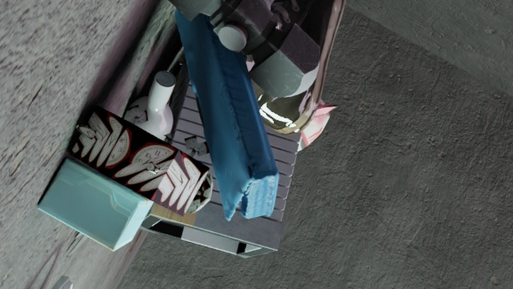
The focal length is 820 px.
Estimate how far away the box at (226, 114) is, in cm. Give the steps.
Opposite edges: (204, 15), (258, 217)
Physical size: about 18.6 cm
Size in the image = sqrt((258 - 204)^2 + (217 - 15)^2) = 209 px
Distance from the camera = focal length * physical size / size in the image = 820 * 18.6 / 209 = 73.0 cm
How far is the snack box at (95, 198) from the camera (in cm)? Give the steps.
Opposite edges: (50, 182), (139, 230)
Physical size: about 9.3 cm
Size in the image = sqrt((139 - 50)^2 + (230 - 182)^2) = 101 px
Distance from the camera = focal length * physical size / size in the image = 820 * 9.3 / 101 = 75.5 cm
